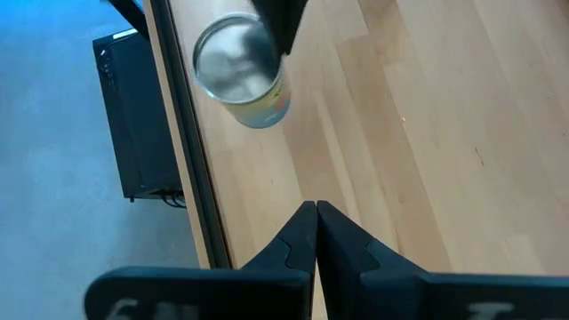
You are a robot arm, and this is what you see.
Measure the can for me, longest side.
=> Around 0.107 metres, longest side.
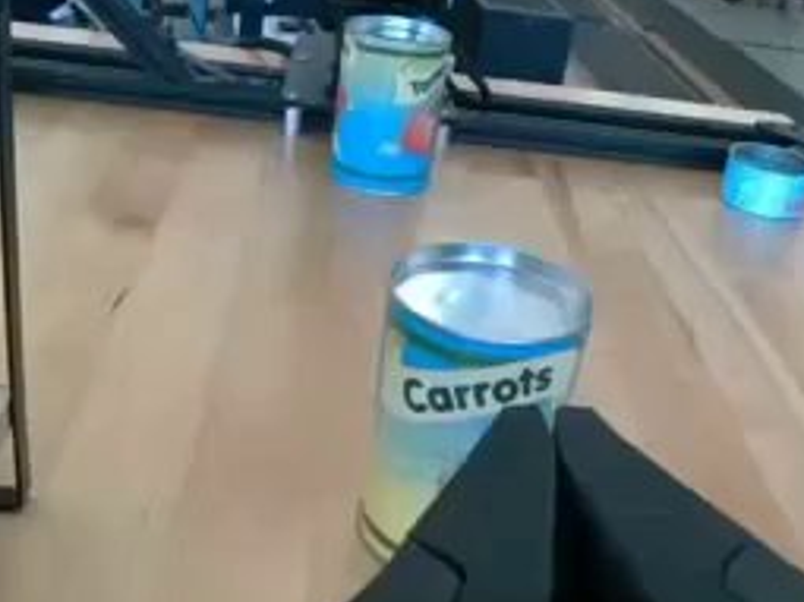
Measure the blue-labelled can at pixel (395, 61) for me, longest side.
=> Around 0.108 metres, longest side.
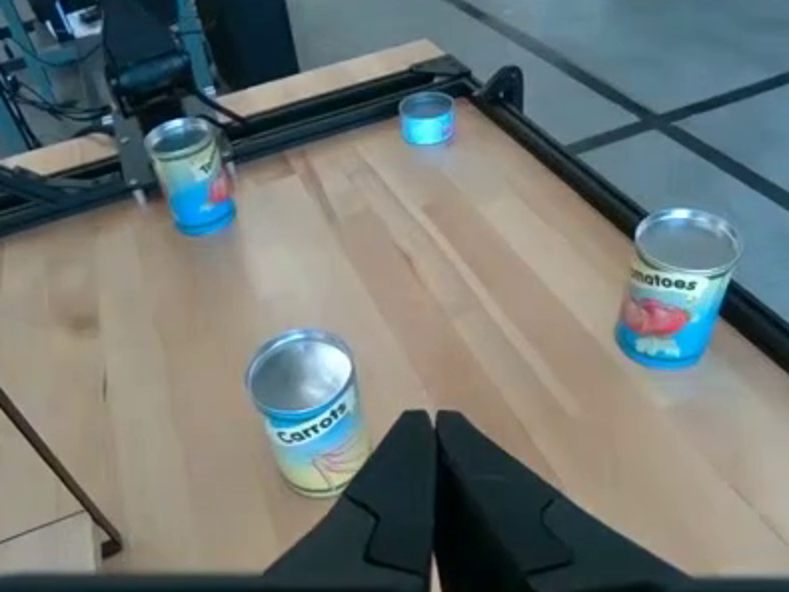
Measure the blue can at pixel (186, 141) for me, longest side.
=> Around 0.117 metres, longest side.
